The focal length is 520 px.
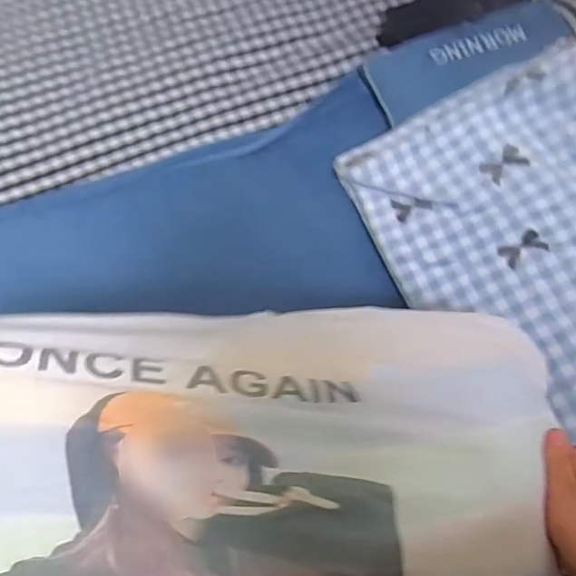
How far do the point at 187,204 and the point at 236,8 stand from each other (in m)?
0.381

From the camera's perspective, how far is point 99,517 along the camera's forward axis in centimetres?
32.3

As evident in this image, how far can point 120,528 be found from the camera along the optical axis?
0.325 m

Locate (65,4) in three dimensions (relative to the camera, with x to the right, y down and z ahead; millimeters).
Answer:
(-385, -485, 895)

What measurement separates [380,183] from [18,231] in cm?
52.0

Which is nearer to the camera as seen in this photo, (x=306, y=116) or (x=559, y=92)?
(x=559, y=92)

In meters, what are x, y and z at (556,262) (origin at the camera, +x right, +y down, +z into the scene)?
(0.316, -0.028, 0.655)

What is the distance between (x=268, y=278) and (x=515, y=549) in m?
0.470

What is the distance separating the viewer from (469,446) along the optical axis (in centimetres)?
46.4

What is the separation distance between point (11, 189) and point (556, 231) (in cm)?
75.2

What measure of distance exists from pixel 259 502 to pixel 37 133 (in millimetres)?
691

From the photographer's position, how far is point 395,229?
0.734 metres

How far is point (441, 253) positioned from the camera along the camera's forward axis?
71.0cm

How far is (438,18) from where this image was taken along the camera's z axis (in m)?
0.894

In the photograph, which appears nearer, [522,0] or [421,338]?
[421,338]

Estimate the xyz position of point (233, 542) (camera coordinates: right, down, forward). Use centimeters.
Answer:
(-3.9, 17.6, 34.7)

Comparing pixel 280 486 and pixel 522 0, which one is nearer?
pixel 280 486

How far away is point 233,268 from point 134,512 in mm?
487

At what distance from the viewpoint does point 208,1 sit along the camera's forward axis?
91.1cm

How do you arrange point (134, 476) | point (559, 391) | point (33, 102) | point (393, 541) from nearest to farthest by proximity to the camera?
point (134, 476), point (393, 541), point (559, 391), point (33, 102)

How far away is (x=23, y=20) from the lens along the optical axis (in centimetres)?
88.5

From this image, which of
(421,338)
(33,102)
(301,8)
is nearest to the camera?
(421,338)

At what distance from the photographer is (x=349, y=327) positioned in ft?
1.669
